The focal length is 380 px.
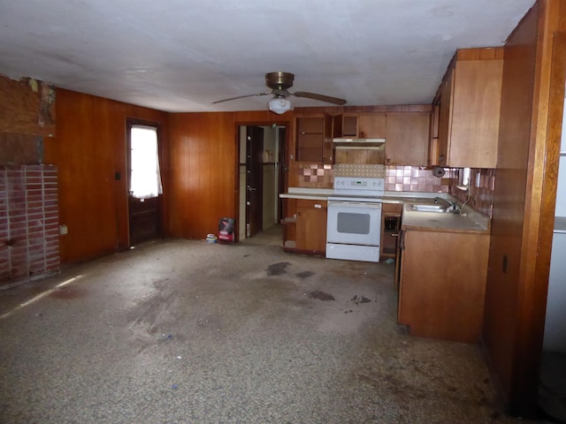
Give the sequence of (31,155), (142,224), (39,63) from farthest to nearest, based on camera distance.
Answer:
(142,224), (31,155), (39,63)

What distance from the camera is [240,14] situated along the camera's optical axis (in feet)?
7.07

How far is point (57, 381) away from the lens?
2.23 m

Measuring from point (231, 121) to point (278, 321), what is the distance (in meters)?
3.69

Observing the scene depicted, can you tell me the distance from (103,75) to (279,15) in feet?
7.39

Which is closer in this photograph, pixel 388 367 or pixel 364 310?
pixel 388 367

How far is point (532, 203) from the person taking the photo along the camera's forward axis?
187 centimetres

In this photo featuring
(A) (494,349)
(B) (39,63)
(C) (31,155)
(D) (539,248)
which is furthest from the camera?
(C) (31,155)

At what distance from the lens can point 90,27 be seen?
7.87 ft

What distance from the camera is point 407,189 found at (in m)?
5.46

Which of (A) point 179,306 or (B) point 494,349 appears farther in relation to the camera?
(A) point 179,306

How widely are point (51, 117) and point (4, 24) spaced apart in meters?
1.98

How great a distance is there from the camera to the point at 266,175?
7.27 m

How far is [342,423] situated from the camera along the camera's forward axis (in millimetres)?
1902

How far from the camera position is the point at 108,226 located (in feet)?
16.6

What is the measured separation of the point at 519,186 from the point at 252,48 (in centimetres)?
193

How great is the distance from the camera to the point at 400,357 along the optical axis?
257cm

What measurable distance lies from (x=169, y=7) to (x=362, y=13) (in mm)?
1057

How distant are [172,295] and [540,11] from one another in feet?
11.2

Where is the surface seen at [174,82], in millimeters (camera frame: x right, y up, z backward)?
(-1108, 1325, -3918)

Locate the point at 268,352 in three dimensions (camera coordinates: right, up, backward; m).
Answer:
(-0.10, -0.96, -2.61)

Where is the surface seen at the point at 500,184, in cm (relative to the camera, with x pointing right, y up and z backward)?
(135, 17, -238)

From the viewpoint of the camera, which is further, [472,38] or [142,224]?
[142,224]
